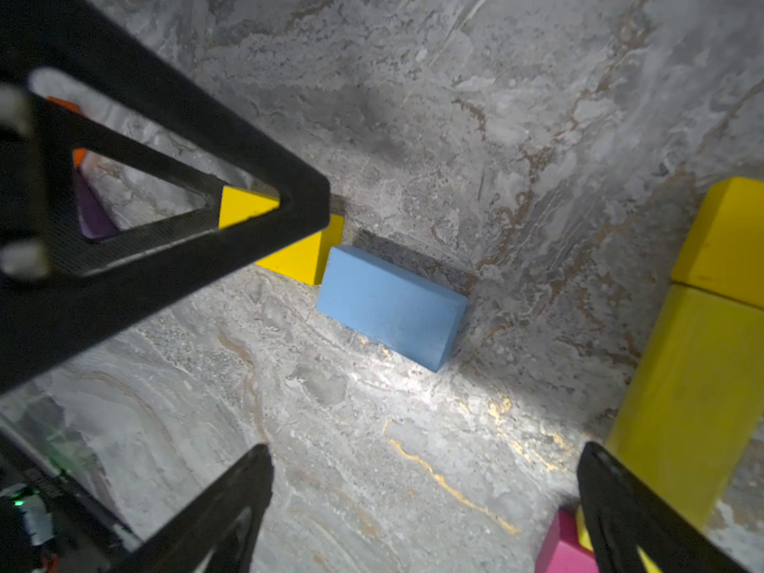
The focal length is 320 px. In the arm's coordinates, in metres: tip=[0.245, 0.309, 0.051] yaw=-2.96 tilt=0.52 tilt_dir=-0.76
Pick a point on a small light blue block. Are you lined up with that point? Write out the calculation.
Small light blue block: at (399, 309)
Spot straight below the gripper: (464, 402)
Offset right in the picture ≈ -0.022 m
Offset up in the picture ≈ 0.039 m
Picture right, in the arm's axes = (cos(yaw), sin(yaw)) = (cos(-2.96), sin(-2.96)) = (-0.984, -0.181)
Picture up, in the arm's axes = (-sin(yaw), cos(yaw)) = (0.181, -0.984)
Move = offset right × picture right + offset up × picture up = -0.022 × (-0.984, -0.181) + 0.039 × (0.181, -0.984) = (0.029, -0.034) m
New position = tip + move = (0.245, 0.309) + (0.029, -0.034) = (0.274, 0.275) m
Length of the move = √(0.029² + (-0.034)²) = 0.045 m
Lined up (within 0.02 m)? 0.045 ≥ 0.02, so no
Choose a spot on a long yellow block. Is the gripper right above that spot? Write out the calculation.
Long yellow block: at (301, 261)
Spot straight below the gripper: (464, 402)
Offset right in the picture ≈ -0.067 m
Offset up in the picture ≈ 0.055 m
Picture right, in the arm's axes = (cos(yaw), sin(yaw)) = (cos(-2.96), sin(-2.96)) = (-0.984, -0.181)
Picture up, in the arm's axes = (-sin(yaw), cos(yaw)) = (0.181, -0.984)
Move = offset right × picture right + offset up × picture up = -0.067 × (-0.984, -0.181) + 0.055 × (0.181, -0.984) = (0.076, -0.042) m
New position = tip + move = (0.245, 0.309) + (0.076, -0.042) = (0.321, 0.267) m
Length of the move = √(0.076² + (-0.042)²) = 0.087 m
Lined up (within 0.02 m)? 0.087 ≥ 0.02, so no
